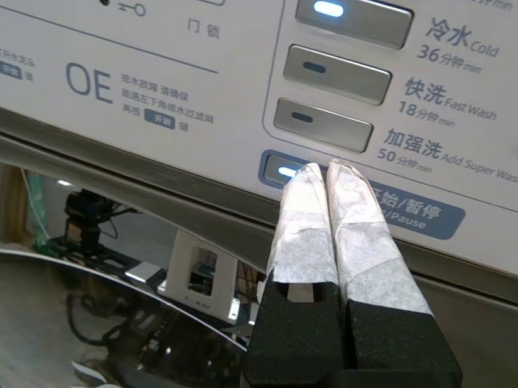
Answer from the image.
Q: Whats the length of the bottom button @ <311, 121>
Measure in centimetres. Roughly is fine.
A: 3
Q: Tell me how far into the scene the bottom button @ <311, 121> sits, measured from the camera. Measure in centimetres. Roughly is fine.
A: 12
